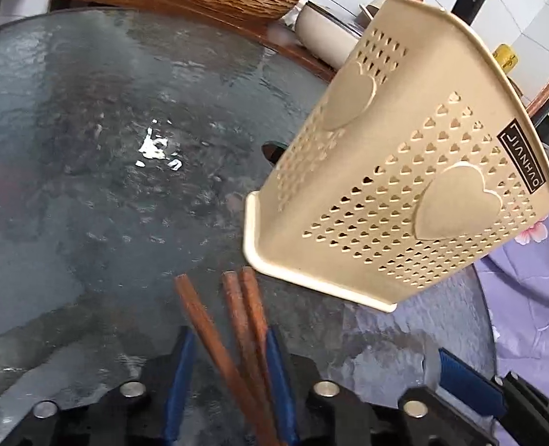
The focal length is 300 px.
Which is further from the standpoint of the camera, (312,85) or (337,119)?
(312,85)

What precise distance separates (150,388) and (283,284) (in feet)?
0.37

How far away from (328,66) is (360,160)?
2.239ft

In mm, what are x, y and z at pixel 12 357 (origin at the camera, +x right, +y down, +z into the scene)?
(-101, 50, 73)

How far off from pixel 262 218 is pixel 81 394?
5.14 inches

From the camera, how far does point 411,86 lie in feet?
0.28

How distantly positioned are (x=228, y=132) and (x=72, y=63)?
16.6 cm

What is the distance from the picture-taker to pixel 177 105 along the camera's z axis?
23.2 centimetres

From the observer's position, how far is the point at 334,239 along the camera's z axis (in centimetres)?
15.0

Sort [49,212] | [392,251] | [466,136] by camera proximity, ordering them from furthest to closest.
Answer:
1. [392,251]
2. [49,212]
3. [466,136]

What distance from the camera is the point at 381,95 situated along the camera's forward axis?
0.10 metres

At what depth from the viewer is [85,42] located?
0.23 metres

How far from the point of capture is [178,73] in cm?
27.1

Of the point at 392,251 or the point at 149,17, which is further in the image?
the point at 149,17

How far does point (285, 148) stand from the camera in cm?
27.5

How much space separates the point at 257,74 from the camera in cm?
37.7

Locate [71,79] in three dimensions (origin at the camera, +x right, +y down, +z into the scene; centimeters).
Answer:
(-16.1, -12.7, 18.6)

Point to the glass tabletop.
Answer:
(36, 171)
